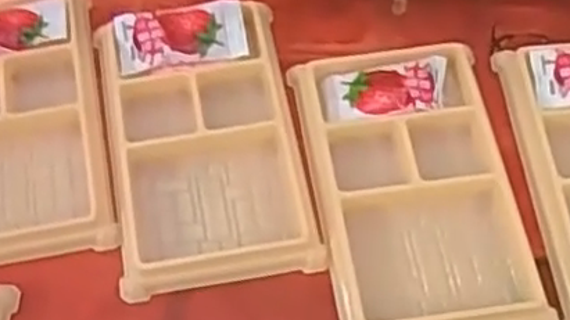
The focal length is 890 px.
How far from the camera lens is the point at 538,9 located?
0.41m

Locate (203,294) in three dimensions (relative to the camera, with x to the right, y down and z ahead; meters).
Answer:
(-0.032, 0.052, 0.337)

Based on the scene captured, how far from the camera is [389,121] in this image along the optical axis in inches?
14.64

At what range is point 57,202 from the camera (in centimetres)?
35.8

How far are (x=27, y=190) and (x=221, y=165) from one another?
81mm

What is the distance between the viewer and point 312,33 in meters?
0.41

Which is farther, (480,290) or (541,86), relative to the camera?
(541,86)

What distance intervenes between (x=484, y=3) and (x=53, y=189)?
210 mm

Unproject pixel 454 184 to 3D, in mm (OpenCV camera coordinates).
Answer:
(67, 10, 354)

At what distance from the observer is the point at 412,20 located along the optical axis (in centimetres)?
41.2

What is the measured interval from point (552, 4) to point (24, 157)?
0.24 meters

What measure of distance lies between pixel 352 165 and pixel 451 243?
0.05m

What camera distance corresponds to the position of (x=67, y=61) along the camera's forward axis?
1.273 ft

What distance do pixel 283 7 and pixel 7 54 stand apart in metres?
0.13

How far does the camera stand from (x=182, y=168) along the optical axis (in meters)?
0.37

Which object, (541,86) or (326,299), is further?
(541,86)

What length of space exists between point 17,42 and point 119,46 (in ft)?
0.15

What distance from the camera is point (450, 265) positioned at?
0.35 meters

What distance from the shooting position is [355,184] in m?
0.37

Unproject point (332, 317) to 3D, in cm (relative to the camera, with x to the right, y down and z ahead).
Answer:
(1.8, 6.1, 33.6)
